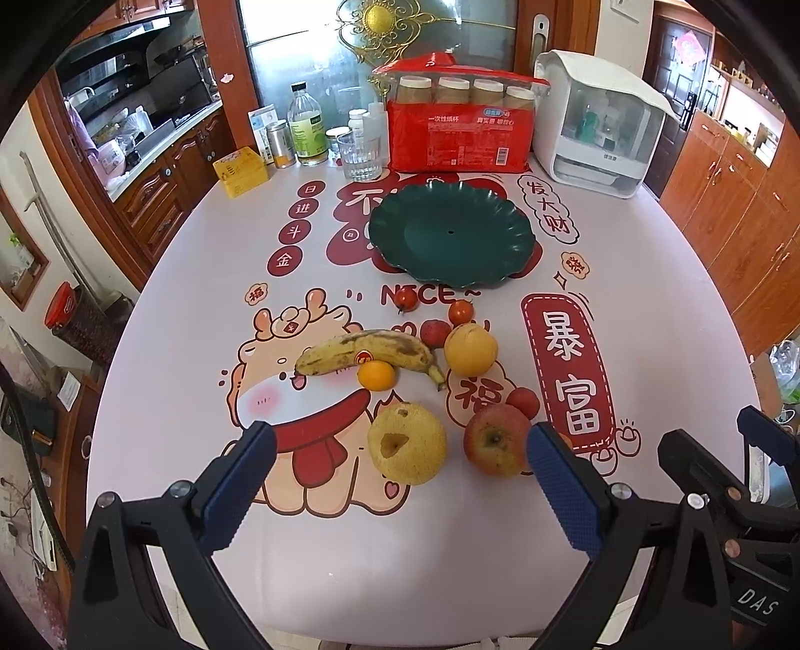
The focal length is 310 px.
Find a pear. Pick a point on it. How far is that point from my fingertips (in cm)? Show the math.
Where the fingertips would meet: pixel (397, 419), depth ≈ 13.1 cm
Pear: pixel (408, 444), depth ≈ 23.0 cm
Ahead = object depth - fingertip depth = 23.0 - 13.1 = 9.9 cm
Right of the fingertips ≈ 0.8 cm
Down from the fingertips ≈ 4.7 cm
Distance = √(ahead² + right² + down²) = √(9.9² + 0.8² + 4.7²) = 11.0 cm
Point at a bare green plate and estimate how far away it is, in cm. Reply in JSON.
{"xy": [450, 235], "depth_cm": 42.2}
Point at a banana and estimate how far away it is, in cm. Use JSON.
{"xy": [369, 346], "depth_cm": 30.5}
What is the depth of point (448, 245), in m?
0.412
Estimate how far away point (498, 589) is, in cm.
20.2
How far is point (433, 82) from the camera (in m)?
0.389
